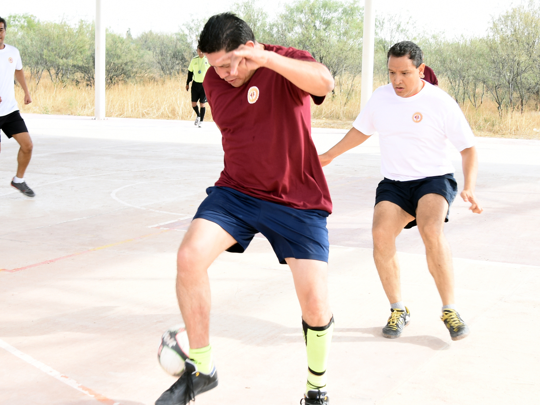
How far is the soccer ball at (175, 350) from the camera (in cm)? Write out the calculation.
Edge pixels: (182, 324), (167, 373)
Physical size ~ 21.9 cm
Size in pixels = sqrt((182 - 167)**2 + (373 - 324)**2) = 51 px
Focal length ~ 740 px
Depth = focal length * physical size / size in pixels = 740 * 21.9 / 51 = 317.8 cm
